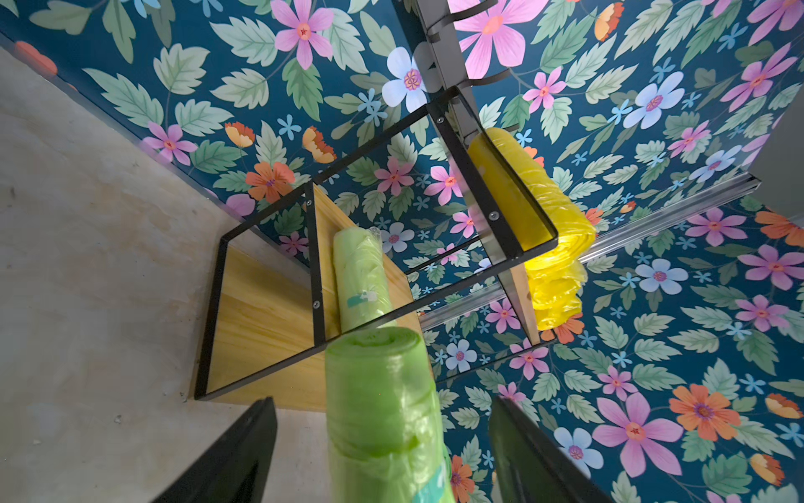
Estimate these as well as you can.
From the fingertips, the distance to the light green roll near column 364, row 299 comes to 6.9 inches.
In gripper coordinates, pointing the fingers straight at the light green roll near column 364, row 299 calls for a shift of 0.9 inches left and 2.7 inches down.
